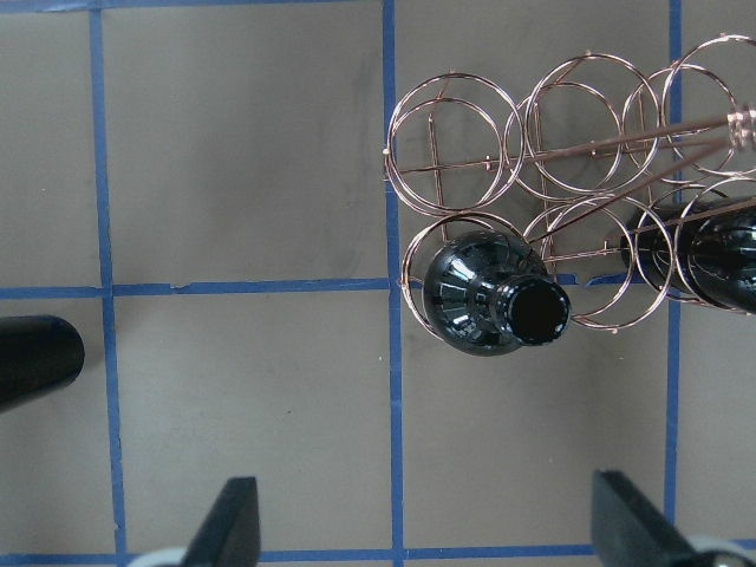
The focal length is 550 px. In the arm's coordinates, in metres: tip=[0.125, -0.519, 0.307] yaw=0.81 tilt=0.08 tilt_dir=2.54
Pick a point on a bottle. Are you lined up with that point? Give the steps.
Bottle: pixel (491, 300)
Where the gripper would land: (401, 346)
Error right in the image ≈ 0.034 m
Error up in the image ≈ 0.049 m
Image right, in the arm's axes = (cos(yaw), sin(yaw)) = (cos(0.81), sin(0.81)) = (0.689, 0.724)
Image up, in the arm's axes = (-sin(yaw), cos(yaw)) = (-0.724, 0.689)
Move = error right × image right + error up × image up = 0.034 × (0.689, 0.724) + 0.049 × (-0.724, 0.689) = (-0.012, 0.058) m
Goal = tip + move = (0.125, -0.519) + (-0.012, 0.058) = (0.113, -0.461) m
Length of the move = √((-0.012)² + 0.058²) = 0.059 m
Lined up (within 0.02 m)? 0.059 ≥ 0.02, so no
